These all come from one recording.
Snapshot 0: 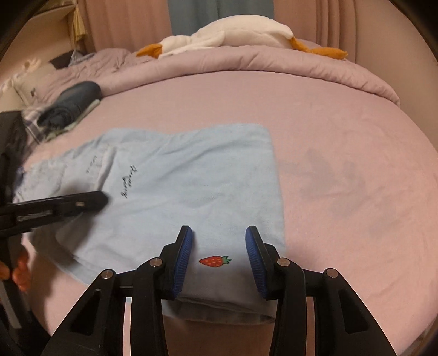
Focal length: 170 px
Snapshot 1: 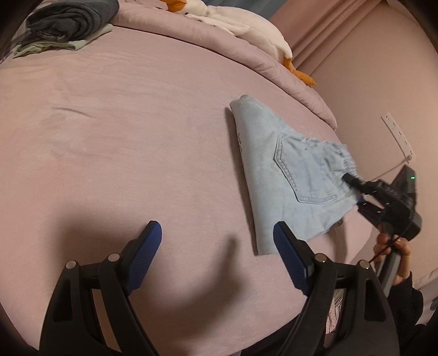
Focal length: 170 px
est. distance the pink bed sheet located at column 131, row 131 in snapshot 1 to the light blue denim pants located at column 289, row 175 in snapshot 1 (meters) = 0.180
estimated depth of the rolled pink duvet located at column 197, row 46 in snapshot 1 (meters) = 0.389
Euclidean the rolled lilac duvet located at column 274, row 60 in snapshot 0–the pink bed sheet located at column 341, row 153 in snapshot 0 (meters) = 0.383
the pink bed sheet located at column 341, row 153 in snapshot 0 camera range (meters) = 0.164
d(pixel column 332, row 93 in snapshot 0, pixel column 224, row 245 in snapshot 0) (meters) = 0.426
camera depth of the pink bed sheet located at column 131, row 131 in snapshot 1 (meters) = 0.148
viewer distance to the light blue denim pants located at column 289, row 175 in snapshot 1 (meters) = 0.184
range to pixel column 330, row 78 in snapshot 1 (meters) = 1.058
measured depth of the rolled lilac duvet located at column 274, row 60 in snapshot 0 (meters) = 0.367
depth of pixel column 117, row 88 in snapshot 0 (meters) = 0.447
